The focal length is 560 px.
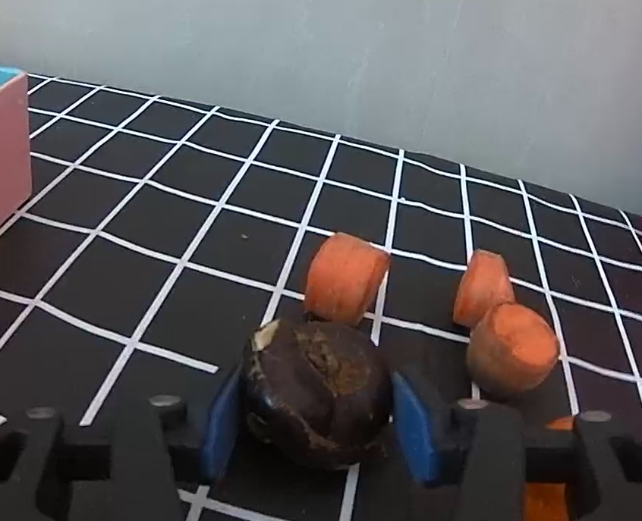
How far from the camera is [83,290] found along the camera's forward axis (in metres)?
0.189

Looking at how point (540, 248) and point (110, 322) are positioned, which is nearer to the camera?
point (110, 322)

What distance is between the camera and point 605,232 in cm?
30.8

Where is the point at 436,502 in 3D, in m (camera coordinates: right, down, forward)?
(0.033, 0.070, 0.150)

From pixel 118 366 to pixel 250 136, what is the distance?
18.0 centimetres

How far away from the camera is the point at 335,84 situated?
0.358 meters

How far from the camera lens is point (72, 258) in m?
0.201

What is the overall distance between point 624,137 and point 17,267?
36.7 centimetres

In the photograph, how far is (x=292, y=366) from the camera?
0.125m

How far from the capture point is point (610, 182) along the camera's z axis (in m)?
0.360

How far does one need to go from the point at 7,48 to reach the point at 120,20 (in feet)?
0.353

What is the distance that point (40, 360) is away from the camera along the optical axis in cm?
16.0

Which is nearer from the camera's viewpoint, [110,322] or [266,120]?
[110,322]

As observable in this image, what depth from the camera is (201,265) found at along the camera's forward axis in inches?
8.48

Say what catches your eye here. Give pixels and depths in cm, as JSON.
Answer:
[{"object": "dark round fruit", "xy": [316, 393], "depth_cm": 12.2}, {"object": "checked tablecloth", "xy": [151, 215], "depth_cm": 23.4}]

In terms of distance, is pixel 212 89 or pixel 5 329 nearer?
pixel 5 329

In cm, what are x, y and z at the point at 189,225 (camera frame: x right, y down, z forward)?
(-5.5, -1.5, 23.3)

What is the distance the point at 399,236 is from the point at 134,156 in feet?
0.450
